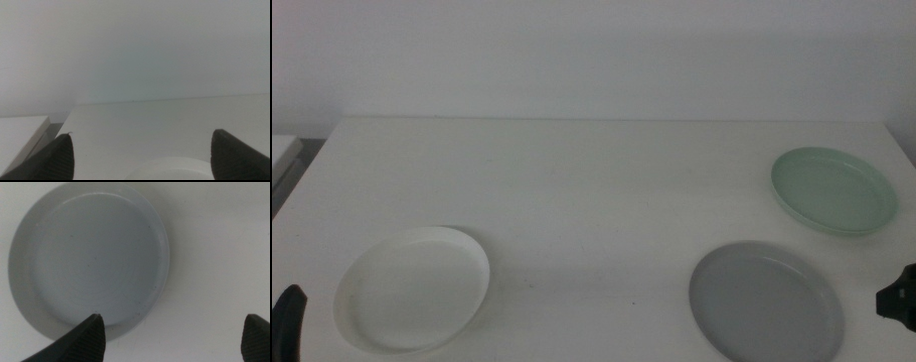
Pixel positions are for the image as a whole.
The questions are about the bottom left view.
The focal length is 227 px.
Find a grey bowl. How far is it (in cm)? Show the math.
Location: (90, 257)
Opposite edges: (9, 258), (168, 262)
Size in the image = √((168 - 9)² + (262 - 258)²) = 159 px
Physical size ≈ 19.6 cm
Depth = focal length · physical size / size in the image = 227 · 19.6 / 159 = 28.0 cm
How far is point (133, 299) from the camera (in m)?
0.254
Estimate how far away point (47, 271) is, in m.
0.271
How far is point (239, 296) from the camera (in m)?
0.243
